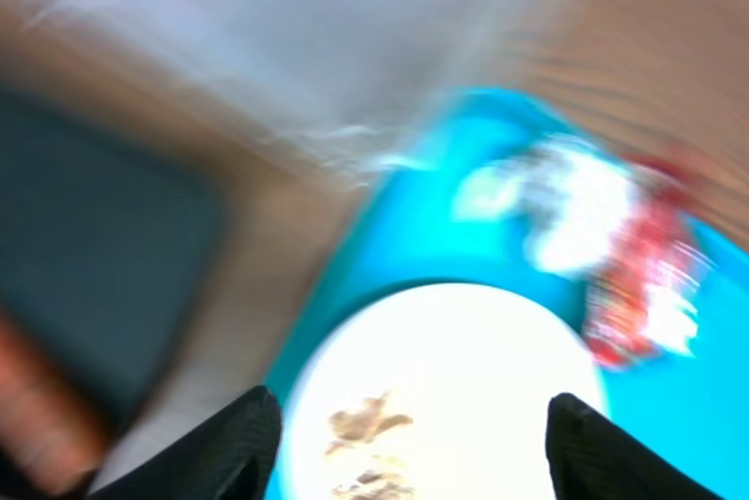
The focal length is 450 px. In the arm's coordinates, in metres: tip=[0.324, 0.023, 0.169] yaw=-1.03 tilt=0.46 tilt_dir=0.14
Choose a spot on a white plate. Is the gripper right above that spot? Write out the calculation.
White plate: pixel (461, 342)
Where the gripper would land: (356, 298)
Offset right in the picture ≈ 0.062 m
Offset up in the picture ≈ -0.027 m
Picture right, in the arm's axes = (cos(yaw), sin(yaw)) = (cos(-1.03), sin(-1.03)) = (0.515, -0.857)
Picture up, in the arm's axes = (-sin(yaw), cos(yaw)) = (0.857, 0.515)
Move = offset right × picture right + offset up × picture up = 0.062 × (0.515, -0.857) + (-0.027) × (0.857, 0.515) = (0.009, -0.067) m
Target = tip + move = (0.324, 0.023) + (0.009, -0.067) = (0.333, -0.044) m
Distance to move = √(0.009² + (-0.067)²) = 0.068 m
Lined up (within 0.02 m)? 0.068 ≥ 0.02, so no
